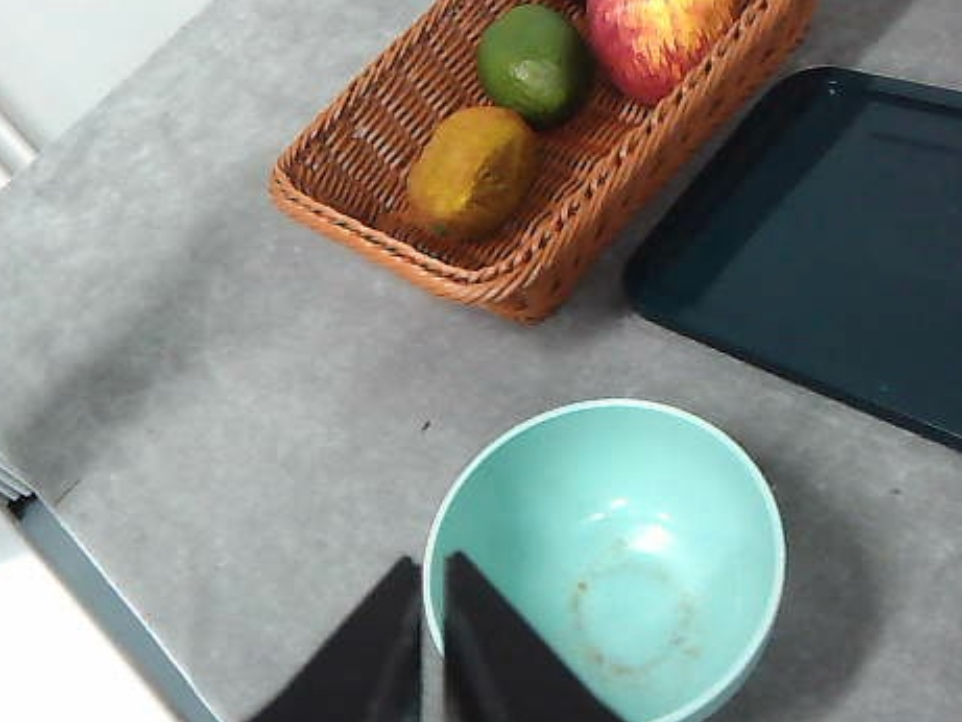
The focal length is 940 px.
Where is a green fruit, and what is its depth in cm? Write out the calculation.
Location: (535, 65)
Edge pixels: (492, 22), (576, 107)
Apparent size = √((576 − 492)² + (107 − 22)²) = 120 px
True size ≈ 6.5 cm
Depth = focal length × true size ÷ apparent size = 940 × 6.5 ÷ 120 = 50.9 cm
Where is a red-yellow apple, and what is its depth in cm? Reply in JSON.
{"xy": [660, 15], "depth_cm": 43.7}
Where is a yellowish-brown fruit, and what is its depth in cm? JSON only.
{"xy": [472, 170], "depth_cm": 45.3}
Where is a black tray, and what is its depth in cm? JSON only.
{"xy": [881, 247], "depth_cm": 39.6}
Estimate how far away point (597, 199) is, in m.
0.395
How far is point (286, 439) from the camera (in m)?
0.469
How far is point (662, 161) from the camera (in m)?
0.438
